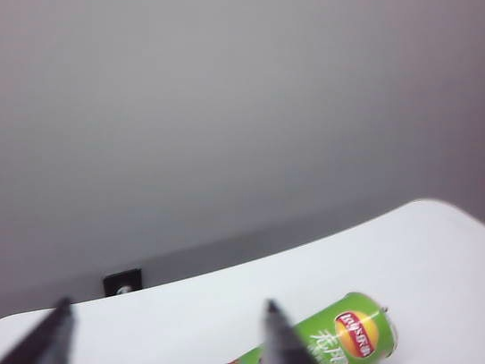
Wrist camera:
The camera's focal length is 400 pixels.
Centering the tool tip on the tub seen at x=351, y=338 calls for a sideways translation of 14.0 cm right.
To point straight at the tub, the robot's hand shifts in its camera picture down.
